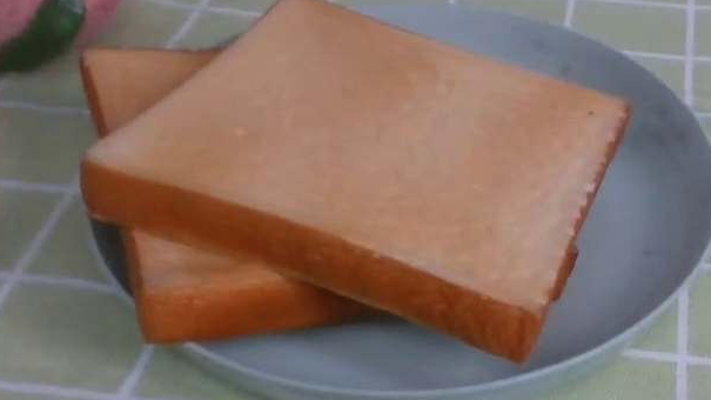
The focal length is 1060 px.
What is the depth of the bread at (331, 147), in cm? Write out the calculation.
Real size ≈ 11.5 cm
Endpoints: (173, 93), (577, 233)
Size in the image = √((577 - 173)² + (233 - 93)²) = 428 px
Distance from the camera = focal length × real size / size in the image = 1060 × 11.5 / 428 = 28.5 cm
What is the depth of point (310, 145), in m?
0.283
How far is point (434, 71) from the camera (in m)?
0.323
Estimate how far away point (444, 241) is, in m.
0.263
